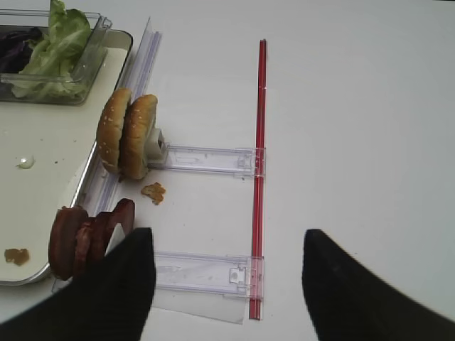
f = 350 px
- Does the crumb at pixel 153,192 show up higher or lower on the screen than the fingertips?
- In the picture, the crumb at pixel 153,192 appears higher than the fingertips.
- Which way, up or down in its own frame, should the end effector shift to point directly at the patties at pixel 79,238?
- Go down.
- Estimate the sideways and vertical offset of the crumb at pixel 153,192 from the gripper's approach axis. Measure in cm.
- Move the gripper 7.0 centimeters left and 7.4 centimeters down.
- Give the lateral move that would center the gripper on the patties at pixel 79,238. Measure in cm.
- About 10.5 centimeters left.
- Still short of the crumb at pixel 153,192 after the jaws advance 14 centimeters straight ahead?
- Yes
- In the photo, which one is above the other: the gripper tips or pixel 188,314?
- The gripper tips appear above pixel 188,314 in the photo.
